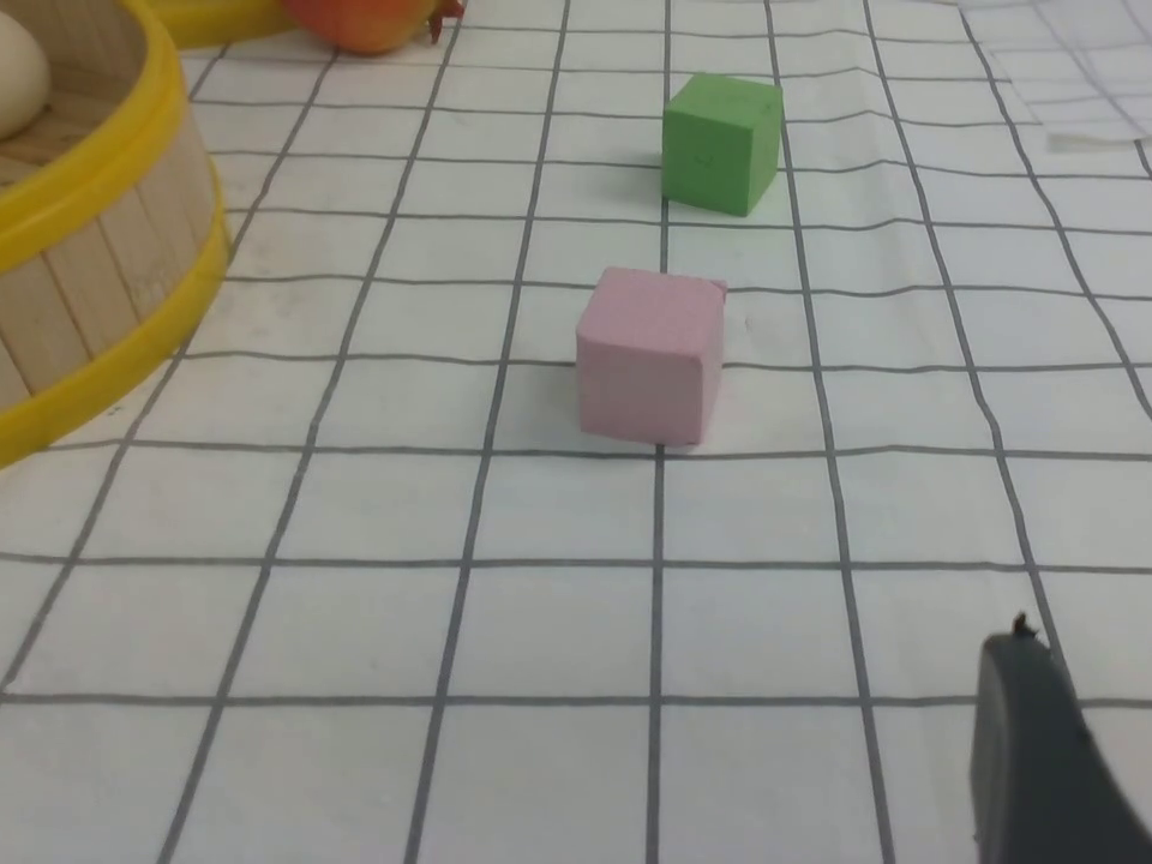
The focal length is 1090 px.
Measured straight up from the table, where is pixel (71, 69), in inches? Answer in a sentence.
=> Its height is 1.3 inches.
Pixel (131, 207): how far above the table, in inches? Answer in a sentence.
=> Its height is 1.9 inches.
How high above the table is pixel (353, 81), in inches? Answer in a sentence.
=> Its height is 0.0 inches.
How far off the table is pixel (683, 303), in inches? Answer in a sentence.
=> Its height is 1.3 inches.
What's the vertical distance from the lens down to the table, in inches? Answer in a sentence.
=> It's 8.3 inches up.
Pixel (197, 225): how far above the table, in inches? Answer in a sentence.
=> It's 0.9 inches up.
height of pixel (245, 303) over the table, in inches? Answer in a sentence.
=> It's 0.0 inches up.
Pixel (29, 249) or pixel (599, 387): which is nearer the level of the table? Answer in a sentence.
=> Pixel (599, 387) is lower.
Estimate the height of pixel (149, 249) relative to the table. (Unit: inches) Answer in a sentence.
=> Its height is 1.3 inches.
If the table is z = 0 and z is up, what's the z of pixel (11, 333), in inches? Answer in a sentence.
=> Its height is 1.4 inches.
